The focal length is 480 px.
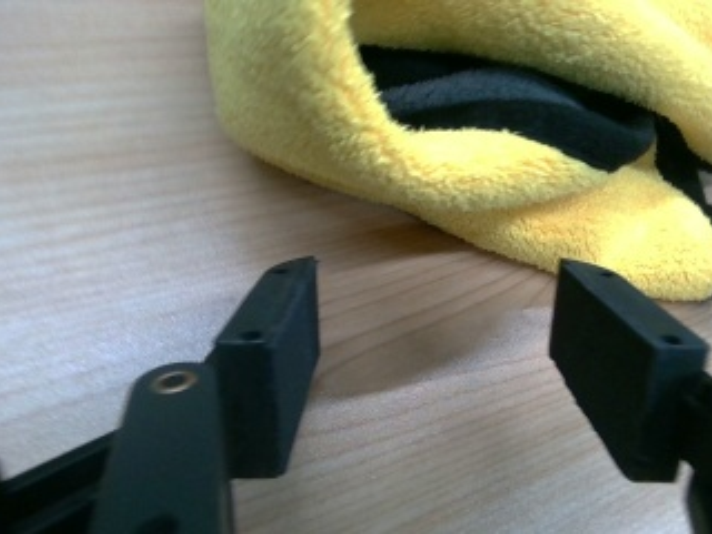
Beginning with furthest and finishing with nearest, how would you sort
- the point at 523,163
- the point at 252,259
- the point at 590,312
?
1. the point at 252,259
2. the point at 523,163
3. the point at 590,312

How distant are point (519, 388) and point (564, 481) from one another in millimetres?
24

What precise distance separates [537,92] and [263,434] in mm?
93

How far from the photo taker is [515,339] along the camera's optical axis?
0.13 meters

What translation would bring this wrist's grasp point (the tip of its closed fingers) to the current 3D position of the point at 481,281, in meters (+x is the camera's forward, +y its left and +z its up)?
(0.024, -0.019, 0.003)

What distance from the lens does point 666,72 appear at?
11.4cm

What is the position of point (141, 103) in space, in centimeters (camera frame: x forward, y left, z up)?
(14.7, 6.3, 4.9)

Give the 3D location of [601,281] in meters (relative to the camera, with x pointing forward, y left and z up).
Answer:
(0.084, -0.045, -0.003)

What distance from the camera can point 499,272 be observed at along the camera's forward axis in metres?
0.14

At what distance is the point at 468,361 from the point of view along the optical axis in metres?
0.12

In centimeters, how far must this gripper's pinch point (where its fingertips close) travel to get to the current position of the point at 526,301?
3.9

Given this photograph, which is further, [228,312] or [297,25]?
[228,312]

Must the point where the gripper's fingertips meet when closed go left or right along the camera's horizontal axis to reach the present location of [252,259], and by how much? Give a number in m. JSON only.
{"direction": "left", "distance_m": 0.044}

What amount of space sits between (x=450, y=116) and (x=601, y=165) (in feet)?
0.12

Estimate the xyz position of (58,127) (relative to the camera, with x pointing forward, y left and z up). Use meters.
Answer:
(0.136, 0.080, 0.038)

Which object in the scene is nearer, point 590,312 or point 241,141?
point 590,312

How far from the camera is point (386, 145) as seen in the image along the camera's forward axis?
95 millimetres

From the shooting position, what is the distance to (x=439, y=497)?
105 millimetres

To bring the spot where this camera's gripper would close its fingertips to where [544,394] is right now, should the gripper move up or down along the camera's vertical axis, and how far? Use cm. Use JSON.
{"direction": "down", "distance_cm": 2.6}

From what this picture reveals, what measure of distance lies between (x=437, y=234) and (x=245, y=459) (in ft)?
0.30

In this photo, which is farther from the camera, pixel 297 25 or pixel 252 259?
pixel 252 259

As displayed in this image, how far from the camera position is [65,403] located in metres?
0.10

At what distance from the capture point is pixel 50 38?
14.8 cm

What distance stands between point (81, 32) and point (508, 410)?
165 millimetres

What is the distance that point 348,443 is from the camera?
0.352ft

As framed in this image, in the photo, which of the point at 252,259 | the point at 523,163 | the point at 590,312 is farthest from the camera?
the point at 252,259

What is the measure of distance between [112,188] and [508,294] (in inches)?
4.37
